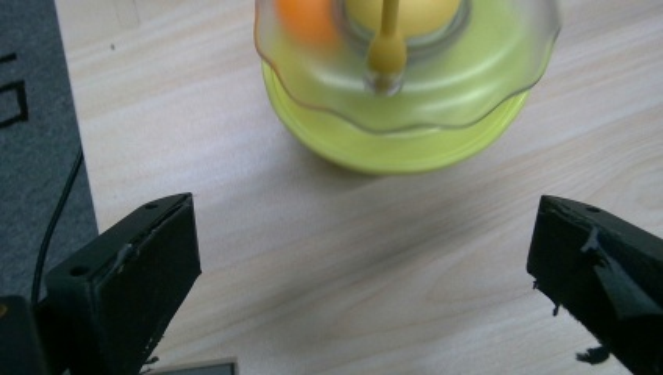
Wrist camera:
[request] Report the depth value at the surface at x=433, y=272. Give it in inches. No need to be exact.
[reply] 5
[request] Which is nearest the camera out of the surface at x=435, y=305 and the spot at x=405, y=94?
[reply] spot at x=405, y=94
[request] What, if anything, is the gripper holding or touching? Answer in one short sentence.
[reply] The gripper isn't holding or touching anything.
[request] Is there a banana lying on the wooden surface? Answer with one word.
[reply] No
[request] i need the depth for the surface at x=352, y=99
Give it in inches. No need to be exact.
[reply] 3
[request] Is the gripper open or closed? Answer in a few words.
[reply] It is wide open.
